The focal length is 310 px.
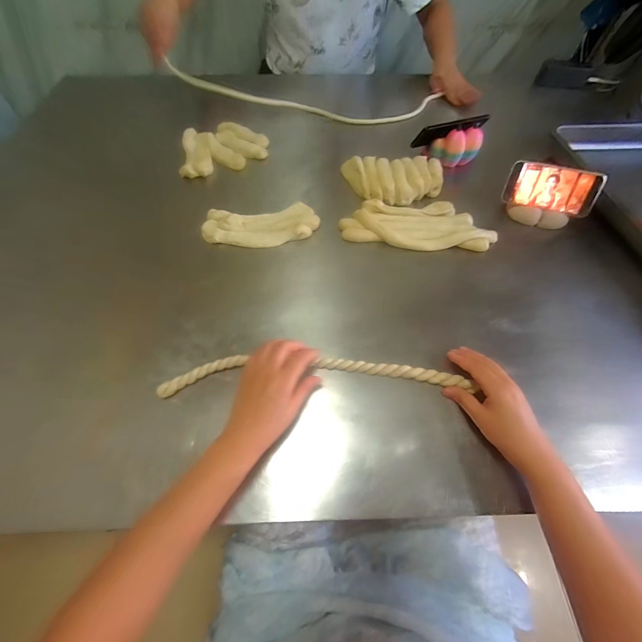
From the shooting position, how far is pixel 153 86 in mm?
1103

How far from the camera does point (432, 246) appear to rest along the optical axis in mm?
554

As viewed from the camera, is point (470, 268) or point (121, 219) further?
point (121, 219)

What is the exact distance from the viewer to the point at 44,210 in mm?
808

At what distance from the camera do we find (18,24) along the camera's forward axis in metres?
1.111

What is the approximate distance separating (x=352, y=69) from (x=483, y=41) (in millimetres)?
726

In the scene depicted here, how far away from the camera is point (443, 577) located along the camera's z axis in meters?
0.402

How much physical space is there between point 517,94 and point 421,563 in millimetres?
1897

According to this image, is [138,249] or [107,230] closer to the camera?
[107,230]

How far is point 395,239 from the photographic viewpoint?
21.91 inches

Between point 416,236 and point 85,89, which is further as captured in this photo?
point 85,89

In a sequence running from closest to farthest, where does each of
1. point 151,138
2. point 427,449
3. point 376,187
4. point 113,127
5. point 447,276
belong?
point 427,449 < point 447,276 < point 376,187 < point 113,127 < point 151,138

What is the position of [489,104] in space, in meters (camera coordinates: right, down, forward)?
(0.801, -1.030, 1.474)

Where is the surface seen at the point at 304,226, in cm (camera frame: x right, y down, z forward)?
(-3.0, -17.3, 56.8)

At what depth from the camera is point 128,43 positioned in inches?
49.53

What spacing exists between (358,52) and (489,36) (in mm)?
719

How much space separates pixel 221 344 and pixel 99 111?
3.345 feet

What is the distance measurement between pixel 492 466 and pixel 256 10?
5.403ft

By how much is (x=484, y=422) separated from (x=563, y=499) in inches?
3.73

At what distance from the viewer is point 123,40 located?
4.081 ft

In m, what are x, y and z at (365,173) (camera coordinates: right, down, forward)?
(0.092, -0.302, 0.635)

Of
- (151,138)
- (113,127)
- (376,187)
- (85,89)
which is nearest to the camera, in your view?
(376,187)

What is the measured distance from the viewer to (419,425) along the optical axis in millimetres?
392
